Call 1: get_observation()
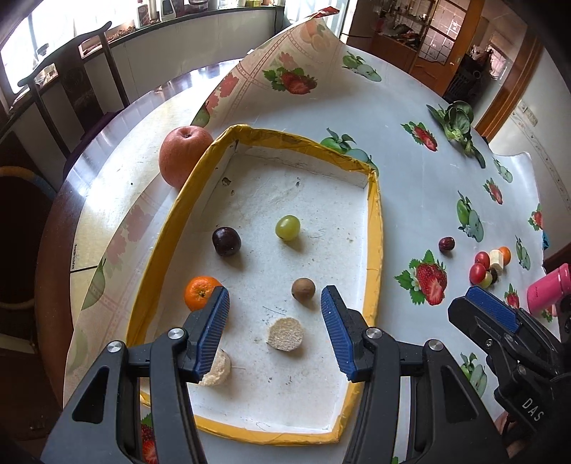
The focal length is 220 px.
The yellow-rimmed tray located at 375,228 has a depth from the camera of 21.2 centimeters.
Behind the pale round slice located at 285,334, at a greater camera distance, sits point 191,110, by 20.5 centimeters.
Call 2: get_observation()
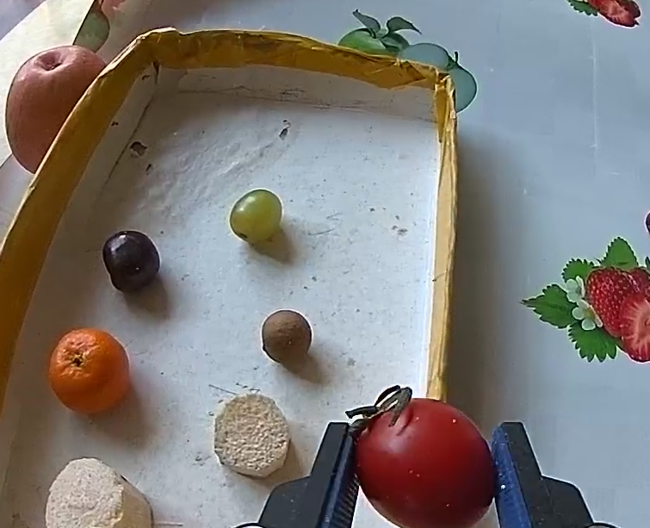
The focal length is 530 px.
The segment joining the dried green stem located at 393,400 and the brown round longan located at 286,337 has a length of 10.1 centimeters.
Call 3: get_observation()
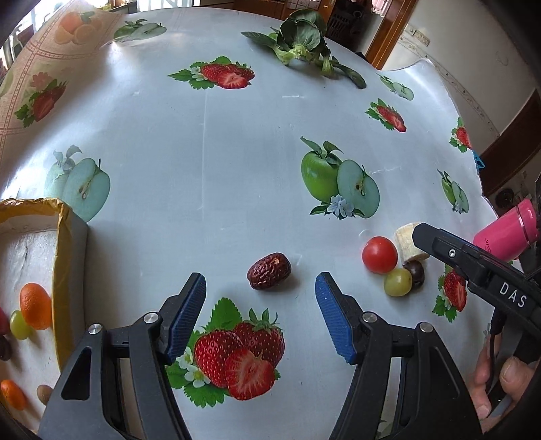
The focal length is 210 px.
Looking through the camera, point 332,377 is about 11.5 centimeters away.
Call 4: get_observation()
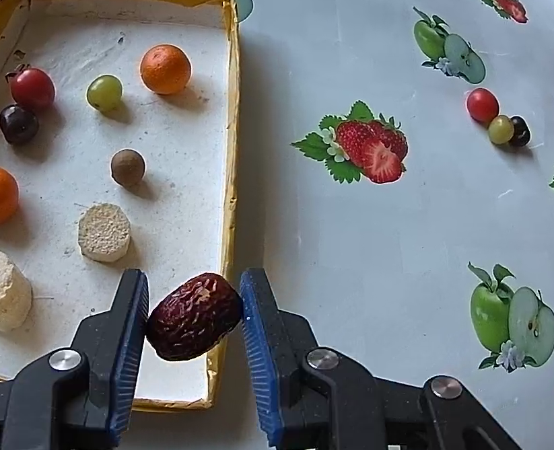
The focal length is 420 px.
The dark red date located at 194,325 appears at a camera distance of 10.9 centimeters.
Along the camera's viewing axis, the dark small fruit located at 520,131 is 33.0 centimeters out.
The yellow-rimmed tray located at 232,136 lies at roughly 23.2 centimeters from the camera.
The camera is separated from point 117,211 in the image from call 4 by 21.8 centimeters.
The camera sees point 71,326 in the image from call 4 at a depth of 20.2 centimeters.
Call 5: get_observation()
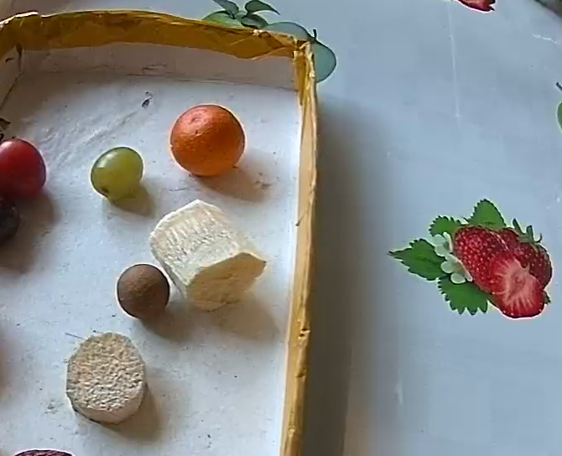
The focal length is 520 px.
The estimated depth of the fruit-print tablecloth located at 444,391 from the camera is 20.3 centimeters.
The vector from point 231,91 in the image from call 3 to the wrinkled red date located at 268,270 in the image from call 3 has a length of 17.3 centimeters.
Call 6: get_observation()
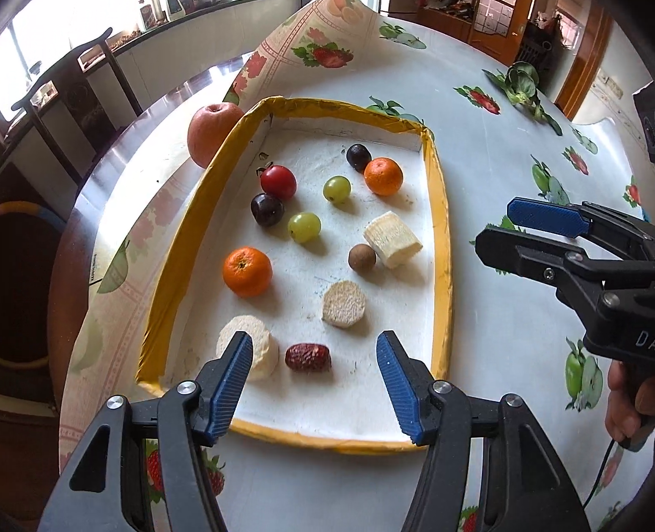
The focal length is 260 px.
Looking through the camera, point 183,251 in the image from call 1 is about 20.4 centimeters away.
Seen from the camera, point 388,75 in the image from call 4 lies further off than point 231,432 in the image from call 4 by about 14.1 centimeters.
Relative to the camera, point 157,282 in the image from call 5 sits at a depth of 19.7 centimeters.
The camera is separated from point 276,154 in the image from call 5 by 27.2 centimeters.
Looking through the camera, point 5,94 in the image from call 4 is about 24.6 centimeters away.
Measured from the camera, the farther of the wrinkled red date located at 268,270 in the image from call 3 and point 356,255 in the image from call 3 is point 356,255 in the image from call 3.
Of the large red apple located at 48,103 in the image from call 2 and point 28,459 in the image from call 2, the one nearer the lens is point 28,459 in the image from call 2.
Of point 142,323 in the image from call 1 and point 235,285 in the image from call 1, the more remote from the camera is point 235,285 in the image from call 1.
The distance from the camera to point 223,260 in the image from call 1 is 21.2 centimeters.
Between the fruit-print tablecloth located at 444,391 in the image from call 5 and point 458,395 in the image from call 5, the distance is 0.7 centimeters.
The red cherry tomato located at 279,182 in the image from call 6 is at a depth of 21.2 centimeters.
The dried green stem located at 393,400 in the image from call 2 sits 11.6 centimeters from the camera.
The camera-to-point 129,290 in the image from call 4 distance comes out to 10.5 centimeters.
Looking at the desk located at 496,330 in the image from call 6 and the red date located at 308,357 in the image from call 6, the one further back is the desk.
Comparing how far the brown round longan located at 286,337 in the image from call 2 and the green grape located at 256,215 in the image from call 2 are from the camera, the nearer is the brown round longan.
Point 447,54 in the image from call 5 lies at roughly 34.2 centimeters from the camera.
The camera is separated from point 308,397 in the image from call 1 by 15.7 centimeters.
